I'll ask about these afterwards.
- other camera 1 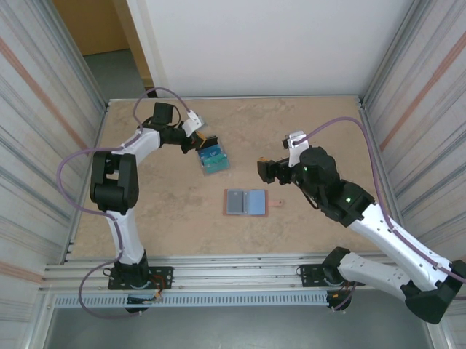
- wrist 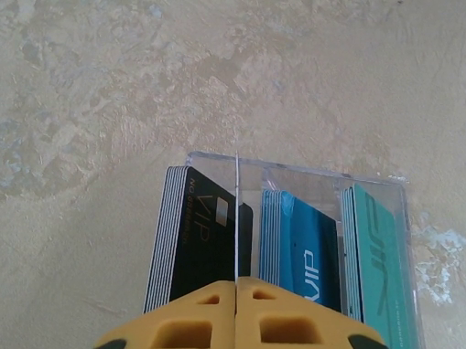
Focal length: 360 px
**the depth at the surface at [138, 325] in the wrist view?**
roughly 0.069 m

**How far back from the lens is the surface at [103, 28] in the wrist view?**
roughly 0.269 m

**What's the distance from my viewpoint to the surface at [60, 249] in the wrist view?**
roughly 0.199 m

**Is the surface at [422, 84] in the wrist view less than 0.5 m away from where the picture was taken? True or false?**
true

